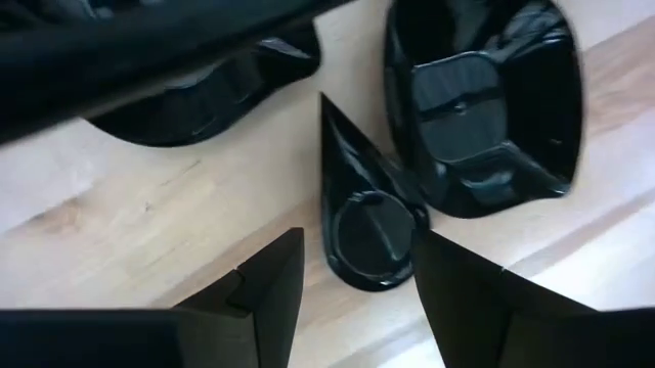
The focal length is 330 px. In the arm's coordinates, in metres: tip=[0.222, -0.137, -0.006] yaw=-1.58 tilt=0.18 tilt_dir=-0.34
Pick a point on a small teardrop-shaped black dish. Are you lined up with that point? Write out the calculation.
Small teardrop-shaped black dish: at (360, 221)
Spot straight below the gripper: (349, 218)
Error right in the image ≈ 0.005 m
Error up in the image ≈ -0.001 m
Image right, in the arm's axes = (cos(yaw), sin(yaw)) = (cos(-1.58), sin(-1.58)) = (-0.009, -1.000)
Image up, in the arm's axes = (-sin(yaw), cos(yaw)) = (1.000, -0.009)
Move = error right * image right + error up * image up = 0.005 * (-0.009, -1.000) + (-0.001) * (1.000, -0.009) = (-0.001, -0.005) m
Target = tip + move = (0.222, -0.137) + (-0.001, -0.005) = (0.221, -0.142) m
Distance to move = sqrt((-0.001)^2 + (-0.005)^2) = 0.005 m
Lined up (within 0.02 m)? 0.005 < 0.02, so yes
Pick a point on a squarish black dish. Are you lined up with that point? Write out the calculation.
Squarish black dish: at (481, 107)
Spot straight below the gripper: (349, 218)
Error right in the image ≈ 0.054 m
Error up in the image ≈ 0.046 m
Image right, in the arm's axes = (cos(yaw), sin(yaw)) = (cos(-1.58), sin(-1.58)) = (-0.009, -1.000)
Image up, in the arm's axes = (-sin(yaw), cos(yaw)) = (1.000, -0.009)
Move = error right * image right + error up * image up = 0.054 * (-0.009, -1.000) + 0.046 * (1.000, -0.009) = (0.046, -0.054) m
Target = tip + move = (0.222, -0.137) + (0.046, -0.054) = (0.268, -0.191) m
Distance to move = sqrt(0.046^2 + (-0.054)^2) = 0.071 m
Lined up (within 0.02 m)? 0.071 >= 0.02, so no
